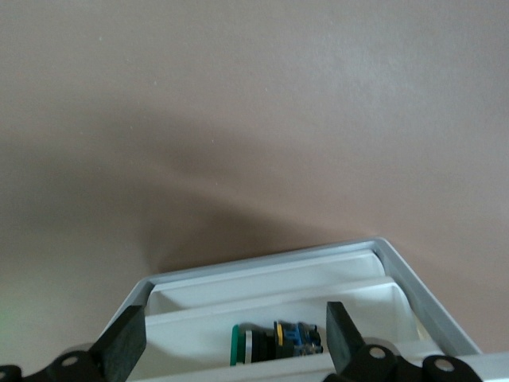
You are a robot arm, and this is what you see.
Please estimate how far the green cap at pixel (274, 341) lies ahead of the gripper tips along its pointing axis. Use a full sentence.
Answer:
Projected onto the approach axis, the distance from the fingertips to the green cap at pixel (274, 341) comes to 3.4 in.
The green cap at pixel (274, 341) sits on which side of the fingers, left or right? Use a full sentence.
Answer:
Relative to my fingers, the green cap at pixel (274, 341) is on my right.
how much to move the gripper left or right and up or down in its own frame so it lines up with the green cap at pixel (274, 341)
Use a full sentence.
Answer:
To center the green cap at pixel (274, 341) on the tool axis, the gripper moves 1.0 in to the right and 2.7 in down.
